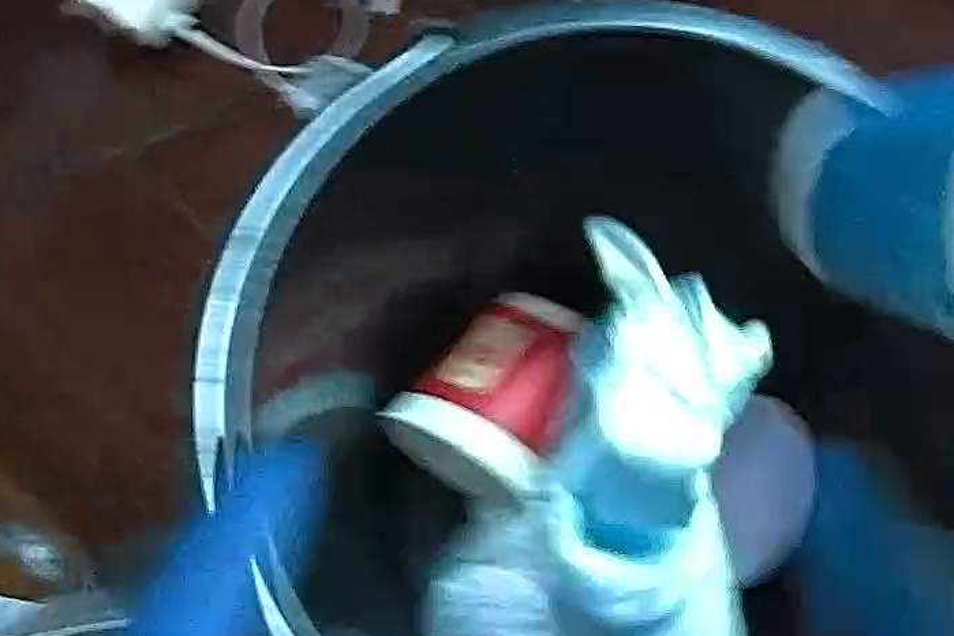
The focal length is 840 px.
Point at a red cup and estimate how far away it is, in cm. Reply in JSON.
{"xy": [487, 378], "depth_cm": 34.3}
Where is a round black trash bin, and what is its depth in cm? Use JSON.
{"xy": [235, 310], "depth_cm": 19.4}
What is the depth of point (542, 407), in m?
0.341
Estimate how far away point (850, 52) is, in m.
0.579
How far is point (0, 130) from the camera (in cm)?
48.8
